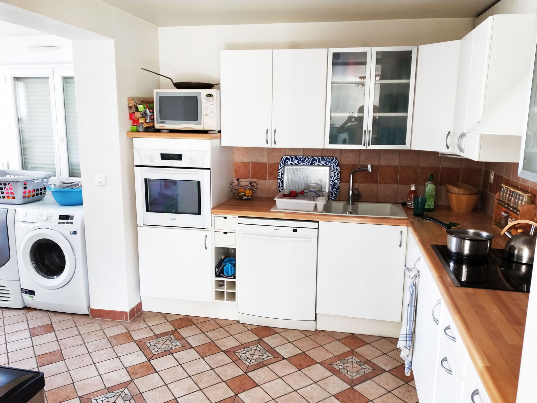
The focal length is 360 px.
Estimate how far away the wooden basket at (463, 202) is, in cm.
271.2
